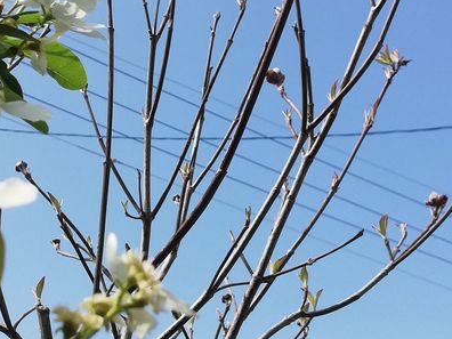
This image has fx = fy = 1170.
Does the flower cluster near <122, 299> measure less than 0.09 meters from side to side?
Yes.

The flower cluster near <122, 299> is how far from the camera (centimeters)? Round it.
Roughly 38 centimeters from the viewpoint.

